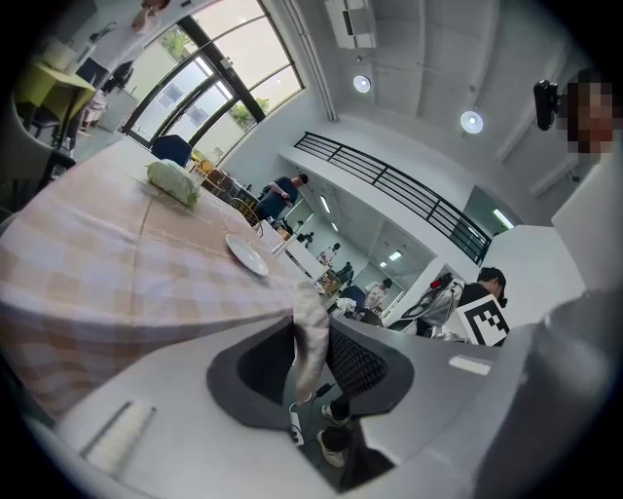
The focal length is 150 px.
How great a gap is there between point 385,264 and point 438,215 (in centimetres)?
253.0

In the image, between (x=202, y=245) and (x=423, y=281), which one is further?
(x=423, y=281)

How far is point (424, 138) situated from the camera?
9.487 feet

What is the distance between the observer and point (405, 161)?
311.9cm

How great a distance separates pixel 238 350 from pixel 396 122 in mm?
5635

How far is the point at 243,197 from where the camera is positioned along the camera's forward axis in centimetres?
322.8

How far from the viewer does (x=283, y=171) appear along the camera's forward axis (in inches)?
183.67

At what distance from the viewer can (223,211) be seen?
0.578 metres

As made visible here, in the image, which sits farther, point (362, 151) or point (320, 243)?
point (320, 243)

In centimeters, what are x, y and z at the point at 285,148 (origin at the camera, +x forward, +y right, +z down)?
(421.6, -83.3, -322.3)

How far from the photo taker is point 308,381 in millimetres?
86

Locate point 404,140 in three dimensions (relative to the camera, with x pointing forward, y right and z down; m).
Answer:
(3.156, 2.592, -2.982)

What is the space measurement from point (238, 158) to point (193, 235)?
4278mm

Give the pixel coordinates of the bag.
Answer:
(173, 181)

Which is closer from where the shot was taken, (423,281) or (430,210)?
(423,281)

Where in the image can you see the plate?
(247,256)

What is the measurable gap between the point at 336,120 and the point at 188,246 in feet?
20.025

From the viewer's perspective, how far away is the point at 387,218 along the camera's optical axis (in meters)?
3.033

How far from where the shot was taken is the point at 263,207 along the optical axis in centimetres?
233.6
